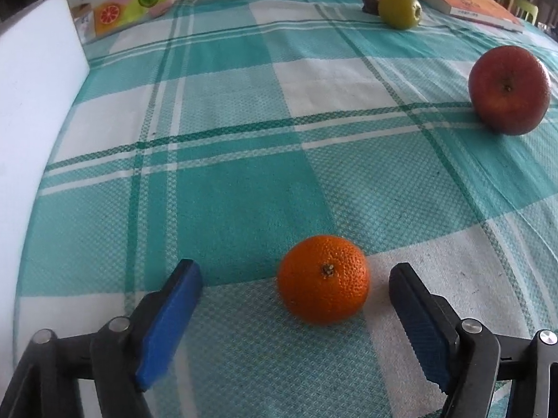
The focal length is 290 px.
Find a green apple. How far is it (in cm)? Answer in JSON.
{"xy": [400, 10], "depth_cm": 27.1}
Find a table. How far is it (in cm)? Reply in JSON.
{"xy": [250, 111], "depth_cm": 18.6}
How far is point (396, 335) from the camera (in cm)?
10.3
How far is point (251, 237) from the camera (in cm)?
13.1
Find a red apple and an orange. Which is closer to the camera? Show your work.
Red apple: pixel (510, 89), depth ≈ 15.0 cm
Orange: pixel (323, 279), depth ≈ 9.5 cm
Compare the depths: 9.5 < 15.0
Answer: orange
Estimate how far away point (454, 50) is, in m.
0.273
